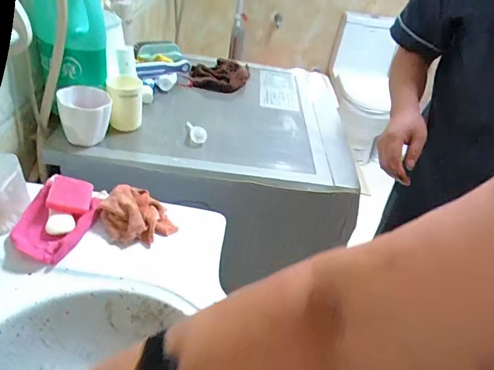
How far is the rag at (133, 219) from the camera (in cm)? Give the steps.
Opposite edges: (114, 188), (151, 243)
Real size ≈ 10.1 cm
Apparent size = sqrt((151 - 114)^2 + (243 - 188)^2) = 66 px
Focal length ≈ 400 px
Depth = focal length * real size / apparent size = 400 * 10.1 / 66 = 61.2 cm
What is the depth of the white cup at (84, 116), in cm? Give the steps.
Opposite edges: (84, 85), (84, 146)
Real size ≈ 11.1 cm
Apparent size = 146 - 85 = 61 px
Depth = focal length * real size / apparent size = 400 * 11.1 / 61 = 72.8 cm
